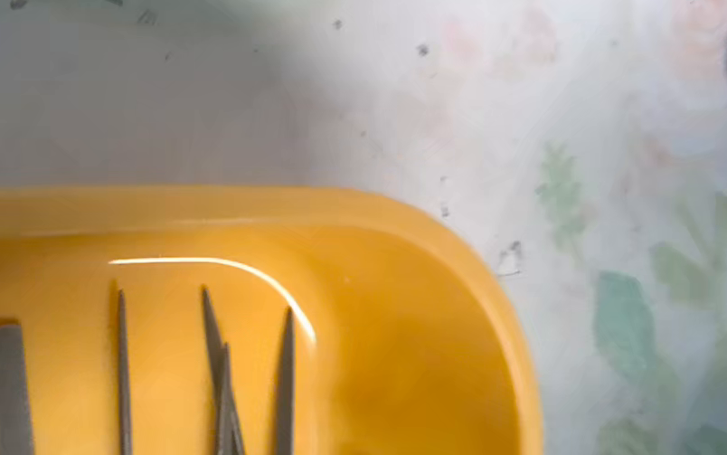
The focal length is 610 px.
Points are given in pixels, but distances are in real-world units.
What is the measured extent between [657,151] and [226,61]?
18.0 cm

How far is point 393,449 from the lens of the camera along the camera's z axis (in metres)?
0.164

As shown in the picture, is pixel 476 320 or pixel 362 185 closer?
pixel 476 320

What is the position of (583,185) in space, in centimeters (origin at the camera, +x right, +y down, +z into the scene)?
(7.8, -1.5, 23.0)

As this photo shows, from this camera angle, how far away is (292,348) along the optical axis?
16.8 cm

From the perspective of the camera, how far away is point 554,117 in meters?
0.219

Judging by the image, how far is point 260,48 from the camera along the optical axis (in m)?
0.156

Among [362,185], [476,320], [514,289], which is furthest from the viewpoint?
[514,289]

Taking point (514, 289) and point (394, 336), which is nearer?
point (394, 336)

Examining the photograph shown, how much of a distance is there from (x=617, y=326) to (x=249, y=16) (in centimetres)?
17.8

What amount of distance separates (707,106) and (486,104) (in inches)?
4.74

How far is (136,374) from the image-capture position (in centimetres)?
14.6

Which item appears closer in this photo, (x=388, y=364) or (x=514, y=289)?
(x=388, y=364)

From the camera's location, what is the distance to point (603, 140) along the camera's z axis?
0.234 metres

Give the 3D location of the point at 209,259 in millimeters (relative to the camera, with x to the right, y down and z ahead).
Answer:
(-40, 7, 152)

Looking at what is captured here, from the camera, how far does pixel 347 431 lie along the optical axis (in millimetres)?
173

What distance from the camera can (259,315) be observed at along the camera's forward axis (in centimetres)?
16.2

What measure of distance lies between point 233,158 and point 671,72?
18.6 centimetres

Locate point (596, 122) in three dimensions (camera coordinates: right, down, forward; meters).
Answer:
(0.083, -0.036, 0.231)

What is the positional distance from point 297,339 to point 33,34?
0.098m

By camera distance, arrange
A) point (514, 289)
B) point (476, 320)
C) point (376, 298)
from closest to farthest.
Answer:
1. point (476, 320)
2. point (376, 298)
3. point (514, 289)

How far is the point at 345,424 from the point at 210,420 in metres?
0.038

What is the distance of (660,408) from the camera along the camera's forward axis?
0.267 metres
